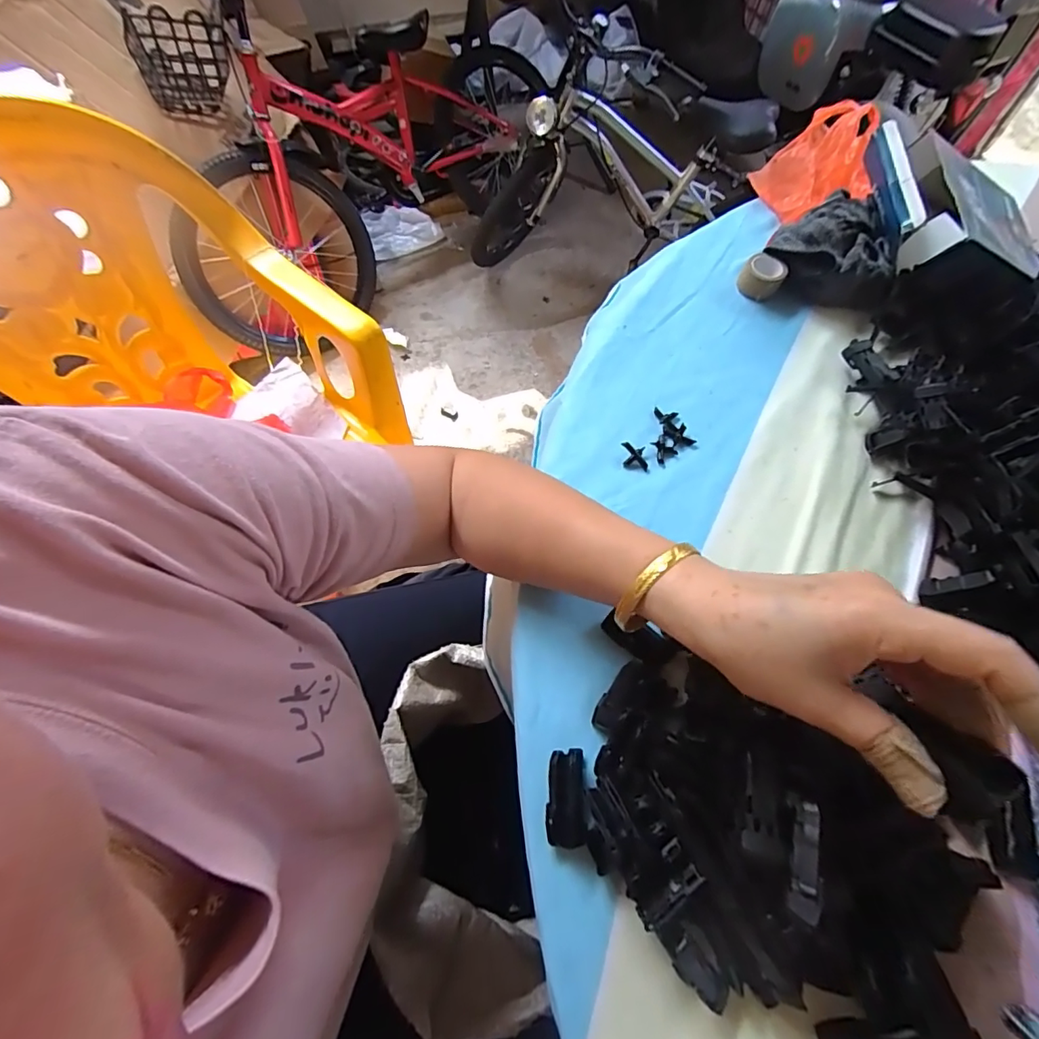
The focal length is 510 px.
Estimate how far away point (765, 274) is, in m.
0.462
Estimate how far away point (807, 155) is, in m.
0.509
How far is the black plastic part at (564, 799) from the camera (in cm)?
28.6
